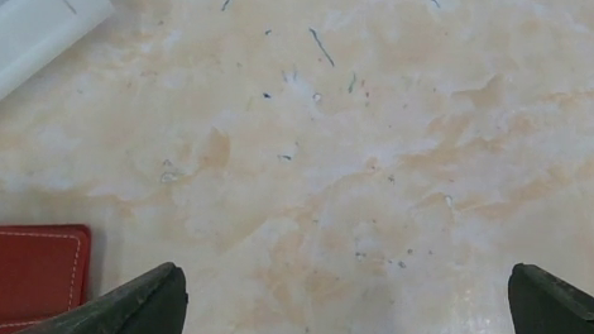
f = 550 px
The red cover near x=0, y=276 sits 17.8cm from the gripper's fingertips.
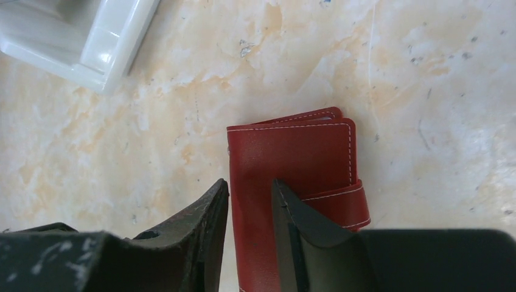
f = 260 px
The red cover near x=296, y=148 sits 3.3cm from the gripper's fingertips.
